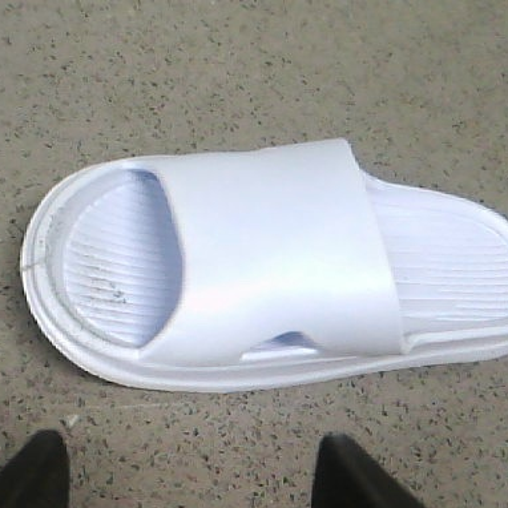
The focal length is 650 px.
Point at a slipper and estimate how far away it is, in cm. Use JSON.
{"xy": [278, 266], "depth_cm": 22.7}
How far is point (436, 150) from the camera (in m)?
0.370
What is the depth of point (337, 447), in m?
0.107
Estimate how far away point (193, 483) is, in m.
0.234
